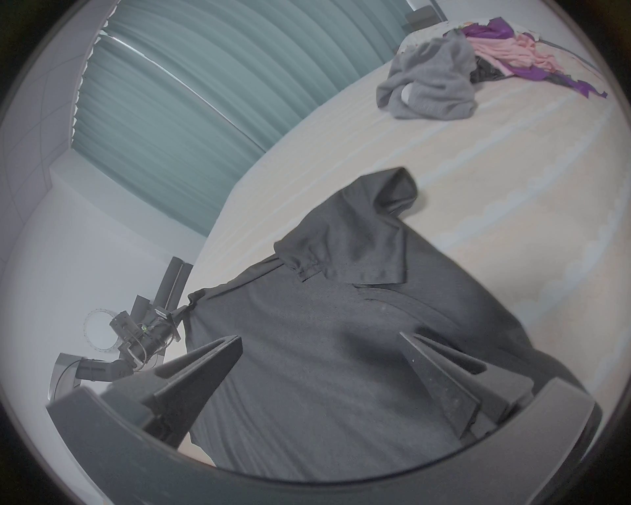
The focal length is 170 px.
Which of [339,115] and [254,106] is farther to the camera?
[254,106]

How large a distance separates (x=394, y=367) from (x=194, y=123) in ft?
6.204

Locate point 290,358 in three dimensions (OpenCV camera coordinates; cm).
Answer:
(-2.5, 10.9, 15.7)

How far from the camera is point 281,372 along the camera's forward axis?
0.154 metres

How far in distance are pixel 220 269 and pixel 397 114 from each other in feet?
1.791

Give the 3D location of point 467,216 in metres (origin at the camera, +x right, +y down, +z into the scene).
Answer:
(0.129, -0.030, 0.112)

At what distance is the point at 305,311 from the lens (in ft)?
0.588

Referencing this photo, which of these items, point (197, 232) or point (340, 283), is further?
point (197, 232)

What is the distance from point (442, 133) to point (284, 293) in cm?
30.2

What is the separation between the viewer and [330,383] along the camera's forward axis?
4.73 inches

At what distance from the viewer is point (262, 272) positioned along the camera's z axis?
27.2 cm

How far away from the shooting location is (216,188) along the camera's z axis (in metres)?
1.636

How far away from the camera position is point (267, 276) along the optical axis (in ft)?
0.862

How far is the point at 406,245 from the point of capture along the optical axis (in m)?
0.130

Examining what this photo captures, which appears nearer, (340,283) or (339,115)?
(340,283)

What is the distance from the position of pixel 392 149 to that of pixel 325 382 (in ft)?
0.967

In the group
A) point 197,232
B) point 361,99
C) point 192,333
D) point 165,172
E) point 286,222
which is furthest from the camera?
point 197,232

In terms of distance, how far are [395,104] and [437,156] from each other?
6.62 inches

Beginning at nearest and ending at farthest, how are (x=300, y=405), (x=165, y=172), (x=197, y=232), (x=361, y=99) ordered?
(x=300, y=405), (x=361, y=99), (x=165, y=172), (x=197, y=232)

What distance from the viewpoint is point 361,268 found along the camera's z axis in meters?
0.145

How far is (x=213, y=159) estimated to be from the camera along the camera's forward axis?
4.472 feet

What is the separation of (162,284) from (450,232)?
2.490 meters

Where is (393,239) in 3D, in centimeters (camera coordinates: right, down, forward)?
(6.5, -1.1, 13.4)
